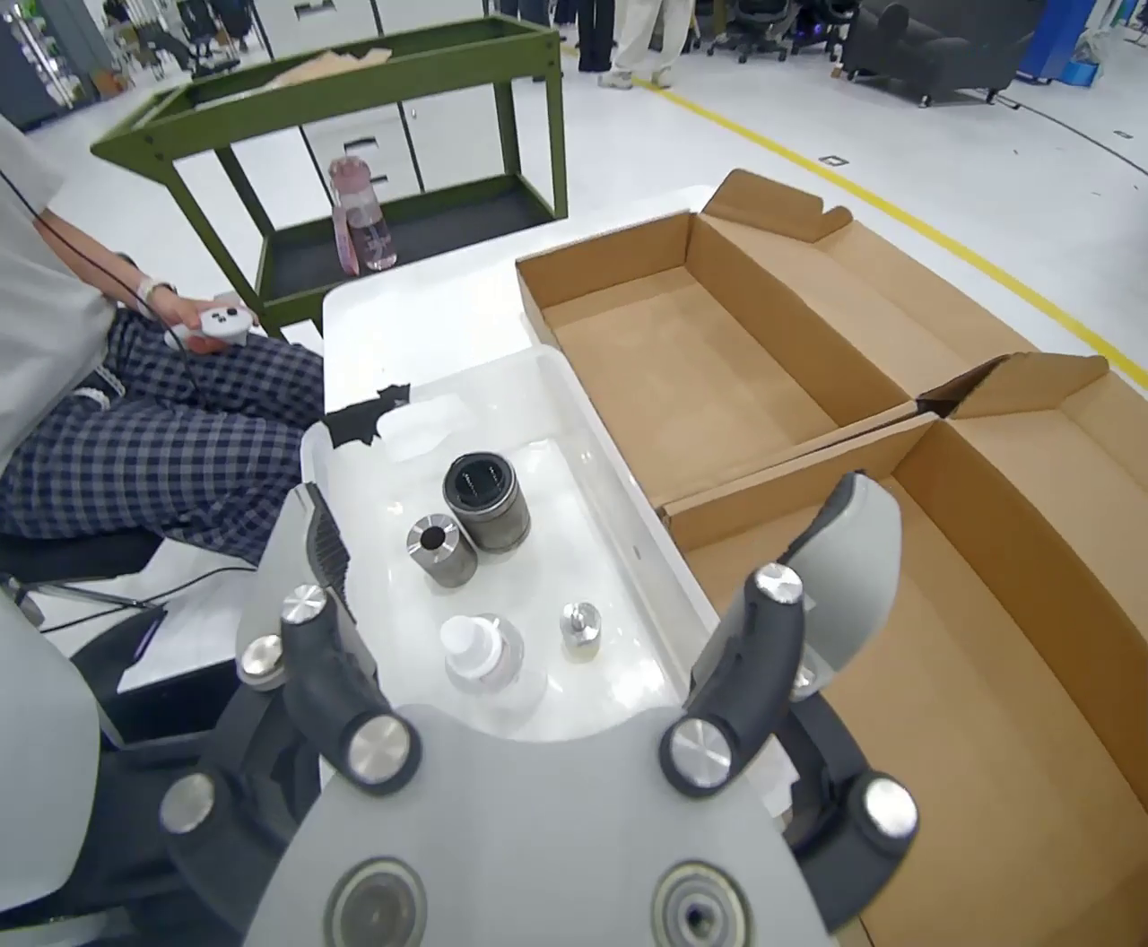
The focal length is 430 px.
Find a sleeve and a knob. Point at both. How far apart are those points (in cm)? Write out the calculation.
Sleeve: at (484, 501), depth ~ 29.2 cm
Knob: at (579, 629), depth ~ 28.4 cm
Offset across the image ~ 10.6 cm
Depth offset = 29.2 - 28.4 = 0.8 cm
Straight-line distance = sqrt(offset across the image**2 + depth offset**2) = sqrt(10.6**2 + 0.8**2) = 10.6 cm
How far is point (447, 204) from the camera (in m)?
1.09
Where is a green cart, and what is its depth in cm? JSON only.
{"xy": [359, 90], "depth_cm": 62.4}
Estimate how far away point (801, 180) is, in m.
1.95
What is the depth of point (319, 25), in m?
1.30
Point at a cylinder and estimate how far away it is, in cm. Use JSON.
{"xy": [439, 548], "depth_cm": 29.2}
